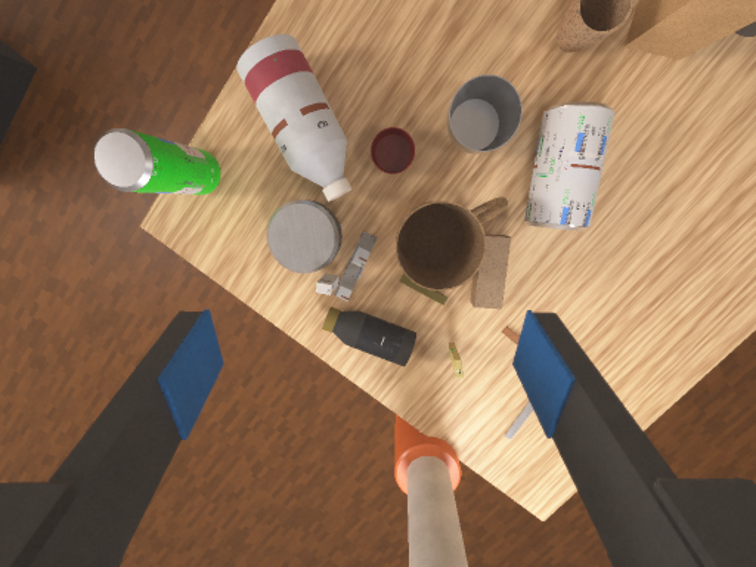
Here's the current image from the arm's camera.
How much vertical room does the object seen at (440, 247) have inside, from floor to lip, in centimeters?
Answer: 10.3
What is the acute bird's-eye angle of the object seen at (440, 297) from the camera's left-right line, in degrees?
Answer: 28
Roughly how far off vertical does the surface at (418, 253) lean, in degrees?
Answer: 90
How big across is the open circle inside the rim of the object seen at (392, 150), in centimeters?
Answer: 4.7
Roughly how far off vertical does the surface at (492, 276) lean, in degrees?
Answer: 90
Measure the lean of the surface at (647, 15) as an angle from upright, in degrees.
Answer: 0
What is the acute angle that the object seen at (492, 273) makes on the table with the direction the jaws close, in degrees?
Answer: 88
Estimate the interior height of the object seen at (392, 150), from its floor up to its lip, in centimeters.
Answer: 2.2
